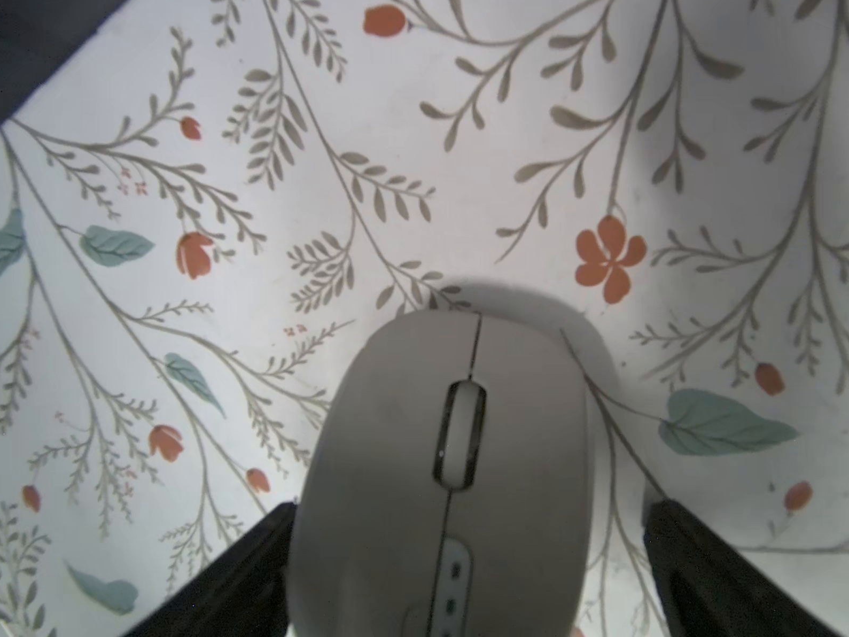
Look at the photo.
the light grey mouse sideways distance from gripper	0.006 meters left.
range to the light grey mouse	0.069 meters.
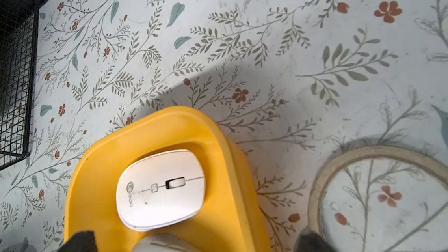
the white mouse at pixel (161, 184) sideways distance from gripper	0.034 meters left.
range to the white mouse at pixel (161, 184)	0.230 meters.
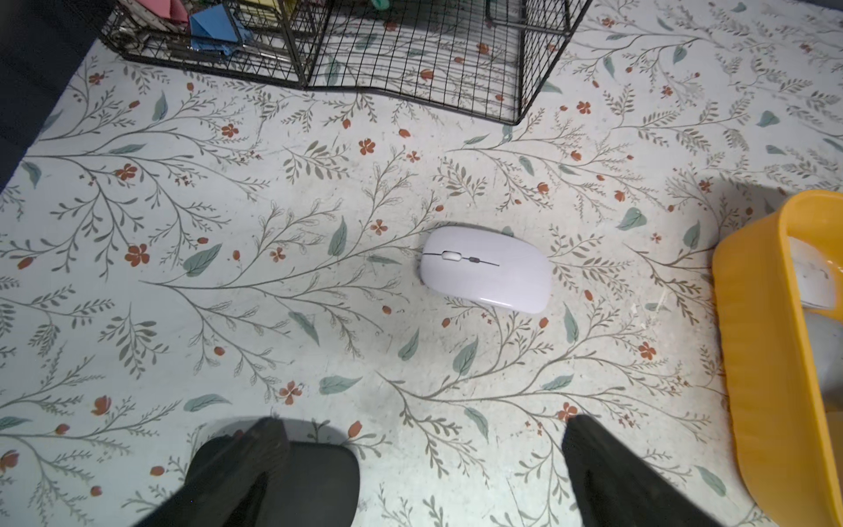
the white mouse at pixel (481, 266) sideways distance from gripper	0.047 meters right.
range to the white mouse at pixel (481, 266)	0.232 meters.
